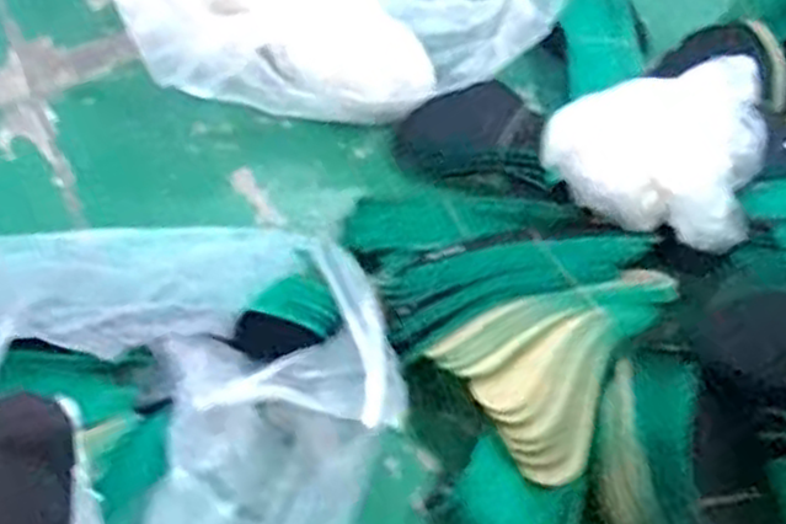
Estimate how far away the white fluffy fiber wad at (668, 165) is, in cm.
96.0
